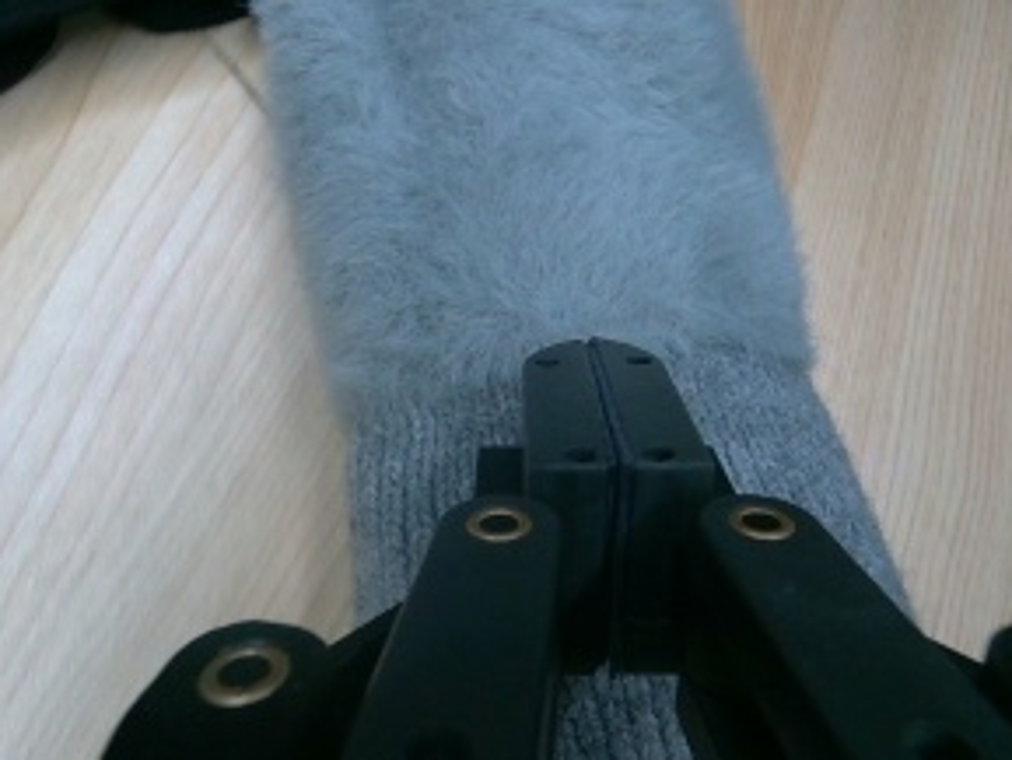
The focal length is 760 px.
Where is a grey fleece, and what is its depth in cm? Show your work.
Position in the image: (527, 145)
Edges: (327, 344), (797, 264)
Apparent size = √((797 − 327)² + (344 − 264)²) = 477 px
True size ≈ 9.3 cm
Depth = focal length × true size ÷ apparent size = 760 × 9.3 ÷ 477 = 14.8 cm
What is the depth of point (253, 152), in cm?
15.0
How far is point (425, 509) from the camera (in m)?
0.111
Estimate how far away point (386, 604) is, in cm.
10.4
